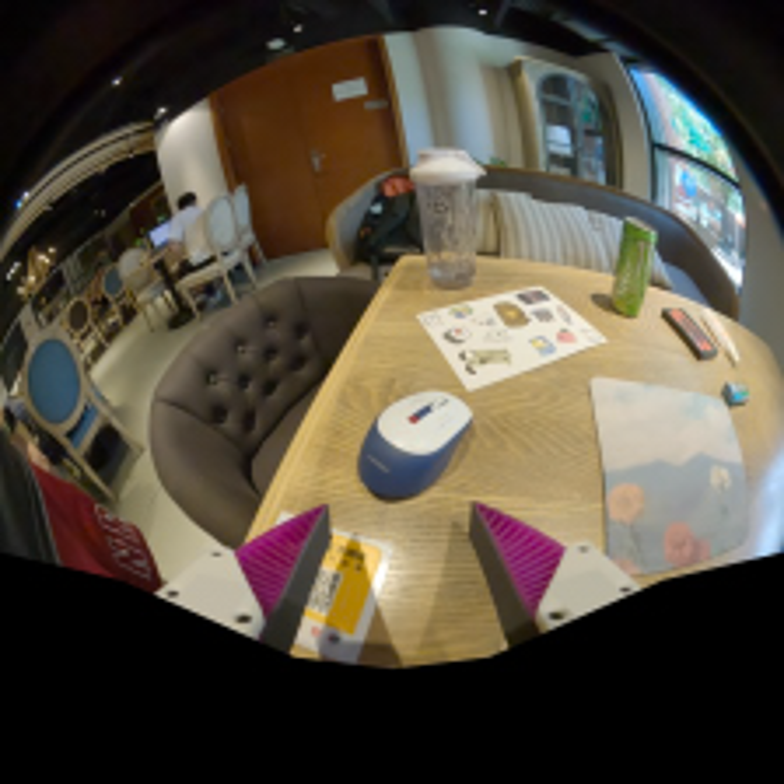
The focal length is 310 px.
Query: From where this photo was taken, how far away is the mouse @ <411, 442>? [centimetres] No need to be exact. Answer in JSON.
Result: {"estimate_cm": 23}
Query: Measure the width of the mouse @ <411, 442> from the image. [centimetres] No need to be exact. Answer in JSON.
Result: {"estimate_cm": 6}
